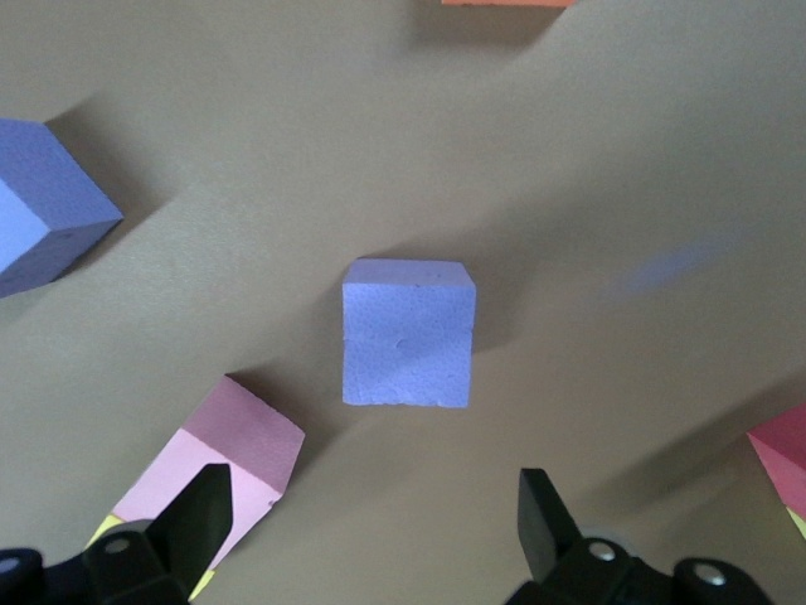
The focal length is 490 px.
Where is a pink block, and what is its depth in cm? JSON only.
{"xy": [778, 440], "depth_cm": 28.8}
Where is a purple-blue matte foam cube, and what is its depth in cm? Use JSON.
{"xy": [409, 309], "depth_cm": 21.4}
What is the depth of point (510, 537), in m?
0.320
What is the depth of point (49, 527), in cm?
31.4
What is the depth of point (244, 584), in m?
0.329
